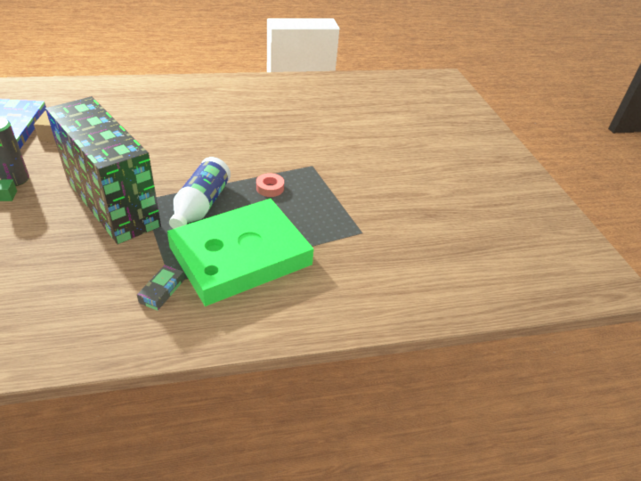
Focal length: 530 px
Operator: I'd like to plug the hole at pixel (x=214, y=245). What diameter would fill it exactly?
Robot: 34 mm
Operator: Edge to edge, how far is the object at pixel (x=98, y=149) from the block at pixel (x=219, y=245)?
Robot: 61 mm
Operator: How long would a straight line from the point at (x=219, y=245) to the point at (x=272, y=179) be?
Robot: 247 mm
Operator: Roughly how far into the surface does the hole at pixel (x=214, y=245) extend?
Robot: 16 mm
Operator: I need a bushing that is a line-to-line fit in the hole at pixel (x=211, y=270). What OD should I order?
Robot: 25 mm
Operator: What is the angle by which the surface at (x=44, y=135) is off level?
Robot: 90 degrees
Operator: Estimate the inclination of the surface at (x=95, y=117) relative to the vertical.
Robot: 90 degrees
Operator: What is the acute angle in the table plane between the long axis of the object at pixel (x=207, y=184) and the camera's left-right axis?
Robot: 75 degrees
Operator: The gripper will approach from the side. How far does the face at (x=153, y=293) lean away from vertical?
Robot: 90 degrees
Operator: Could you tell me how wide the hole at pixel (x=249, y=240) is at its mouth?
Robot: 45 mm
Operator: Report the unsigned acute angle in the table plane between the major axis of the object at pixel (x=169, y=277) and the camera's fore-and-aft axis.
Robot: 19 degrees
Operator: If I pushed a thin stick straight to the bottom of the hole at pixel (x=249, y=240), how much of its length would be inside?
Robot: 4 mm
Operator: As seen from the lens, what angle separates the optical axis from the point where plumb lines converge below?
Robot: 48 degrees
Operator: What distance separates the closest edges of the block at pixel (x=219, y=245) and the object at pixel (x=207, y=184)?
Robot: 6 mm
